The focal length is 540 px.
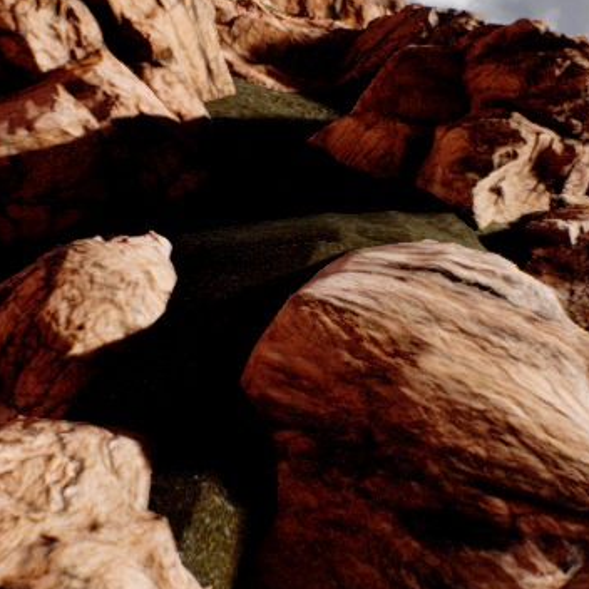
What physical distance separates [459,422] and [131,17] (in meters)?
25.8

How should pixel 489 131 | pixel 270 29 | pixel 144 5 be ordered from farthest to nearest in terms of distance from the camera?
pixel 270 29
pixel 144 5
pixel 489 131

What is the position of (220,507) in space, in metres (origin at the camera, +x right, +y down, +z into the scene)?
(-0.73, 2.08, 5.78)

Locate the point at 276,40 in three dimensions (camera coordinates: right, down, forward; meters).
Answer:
(-1.40, -20.81, 41.37)

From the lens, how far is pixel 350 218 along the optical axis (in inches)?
567

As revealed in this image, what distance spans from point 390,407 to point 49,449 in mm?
3612

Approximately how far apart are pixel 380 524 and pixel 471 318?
3.38 metres

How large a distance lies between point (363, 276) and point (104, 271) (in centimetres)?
446

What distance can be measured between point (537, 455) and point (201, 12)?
30.4 m

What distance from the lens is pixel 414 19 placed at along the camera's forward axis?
40.2 metres

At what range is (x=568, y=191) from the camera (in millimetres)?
18396

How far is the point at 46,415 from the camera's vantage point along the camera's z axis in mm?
7479

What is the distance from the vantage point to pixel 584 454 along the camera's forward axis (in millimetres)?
5758

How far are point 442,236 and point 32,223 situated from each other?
13330 mm

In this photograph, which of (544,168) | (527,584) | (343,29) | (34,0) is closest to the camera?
(527,584)

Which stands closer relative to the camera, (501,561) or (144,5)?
(501,561)

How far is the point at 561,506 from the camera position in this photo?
537cm

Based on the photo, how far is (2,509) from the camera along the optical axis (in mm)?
5124

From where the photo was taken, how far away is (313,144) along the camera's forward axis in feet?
79.6

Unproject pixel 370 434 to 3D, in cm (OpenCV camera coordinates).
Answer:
(85, 148, 609)

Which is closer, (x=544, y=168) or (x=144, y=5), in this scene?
(x=544, y=168)

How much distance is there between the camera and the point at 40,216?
18141mm

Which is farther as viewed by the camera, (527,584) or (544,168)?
(544,168)
